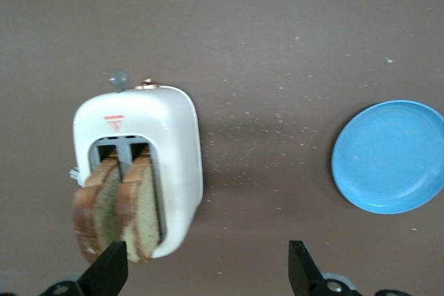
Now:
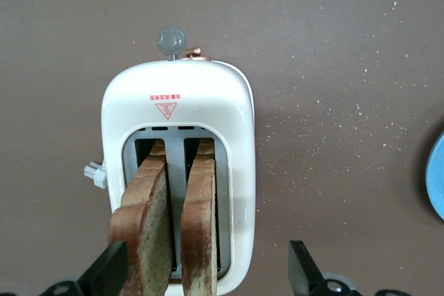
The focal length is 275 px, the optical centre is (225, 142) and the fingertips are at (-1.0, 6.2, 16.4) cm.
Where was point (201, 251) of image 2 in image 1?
[127, 210]
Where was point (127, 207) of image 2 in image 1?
[86, 187]
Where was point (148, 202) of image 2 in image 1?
[101, 184]
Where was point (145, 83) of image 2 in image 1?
[101, 109]
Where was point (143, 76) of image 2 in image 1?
[99, 104]
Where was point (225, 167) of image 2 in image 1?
[157, 162]
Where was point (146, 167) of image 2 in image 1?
[103, 164]
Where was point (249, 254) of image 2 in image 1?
[185, 227]
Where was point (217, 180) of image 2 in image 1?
[154, 172]
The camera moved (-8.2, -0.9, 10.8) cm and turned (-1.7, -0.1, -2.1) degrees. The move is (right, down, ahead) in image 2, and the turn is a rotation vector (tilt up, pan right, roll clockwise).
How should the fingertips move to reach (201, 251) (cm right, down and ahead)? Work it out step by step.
Same point in image 1: (127, 210)
Lens distortion: small
With the camera's turn undone = (127, 210) rotated by (1.7, 0.1, 2.1) degrees = (126, 198)
Parallax in x = 126 − 201 = -75 px
Pixels from centre = 126 − 225 = -99 px
Depth = (focal length × move right − pixels from centre × move ahead) / parallax = (275 × (-8.2) − (-99) × 10.8) / (-75) = (-2255 − (-1069.2)) / (-75) = -1185.8 / (-75) = 15.8 cm
Right of the camera = (x − centre x) × depth / focal length = (201 − 225) × 15.8 / 275 = -1.4 cm
Down from the camera = (y − centre y) × depth / focal length = (251 − 142) × 15.8 / 275 = 6.3 cm
From the fingertips = (right, down, depth) − fingertips = (-1.4, 6.3, 15.8) − (-1.0, 6.2, 16.4) = (-0.4, 0.1, -0.6) cm
Would closing now pinch that exact spot? yes
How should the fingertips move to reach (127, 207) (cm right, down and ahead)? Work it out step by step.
Same point in image 1: (86, 187)
Lens distortion: small
With the camera's turn undone = (86, 187) rotated by (1.7, 0.1, 2.1) degrees = (86, 174)
Parallax in x = 86 − 127 = -41 px
Pixels from centre = 86 − 225 = -139 px
Depth = (focal length × move right − pixels from centre × move ahead) / parallax = (275 × (-8.2) − (-139) × 10.8) / (-41) = (-2255 − (-1501.2)) / (-41) = -753.8 / (-41) = 18.4 cm
Right of the camera = (x − centre x) × depth / focal length = (127 − 225) × 18.4 / 275 = -6.6 cm
Down from the camera = (y − centre y) × depth / focal length = (207 − 142) × 18.4 / 275 = 4.3 cm
From the fingertips = (right, down, depth) − fingertips = (-6.6, 4.3, 18.4) − (-1.0, 6.2, 16.4) = (-5.6, -1.9, 2.0) cm
Would closing now pinch that exact spot? no
